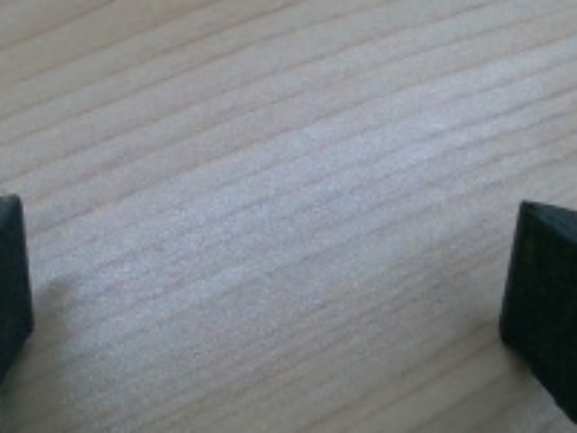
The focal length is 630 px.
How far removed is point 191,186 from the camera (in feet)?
0.382

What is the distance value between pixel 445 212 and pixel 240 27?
0.058 m

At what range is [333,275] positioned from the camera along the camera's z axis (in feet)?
0.369

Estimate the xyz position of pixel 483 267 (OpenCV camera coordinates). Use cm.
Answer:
(3.4, 0.9, 11.7)

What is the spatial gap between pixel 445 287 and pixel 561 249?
1.27 inches

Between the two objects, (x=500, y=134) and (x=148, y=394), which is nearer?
(x=148, y=394)

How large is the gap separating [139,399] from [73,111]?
0.190 feet

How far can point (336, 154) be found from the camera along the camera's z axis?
0.404 feet

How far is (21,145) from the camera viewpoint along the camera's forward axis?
4.55 inches

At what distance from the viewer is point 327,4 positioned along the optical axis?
140 mm

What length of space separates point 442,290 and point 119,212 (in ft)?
0.194

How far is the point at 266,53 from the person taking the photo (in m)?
0.132

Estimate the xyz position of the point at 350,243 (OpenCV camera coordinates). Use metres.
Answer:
(0.011, 0.005, 0.115)

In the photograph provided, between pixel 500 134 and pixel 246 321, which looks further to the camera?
pixel 500 134

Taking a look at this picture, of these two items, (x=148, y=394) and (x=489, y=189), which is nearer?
(x=148, y=394)

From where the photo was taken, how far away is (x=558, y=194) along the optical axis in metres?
0.125

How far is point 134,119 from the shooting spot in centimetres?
12.1

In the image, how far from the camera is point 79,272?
0.107 meters

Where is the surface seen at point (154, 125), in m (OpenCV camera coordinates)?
(-0.027, -0.018, 0.121)

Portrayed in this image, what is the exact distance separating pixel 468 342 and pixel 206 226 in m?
0.049

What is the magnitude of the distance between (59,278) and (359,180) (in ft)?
0.191
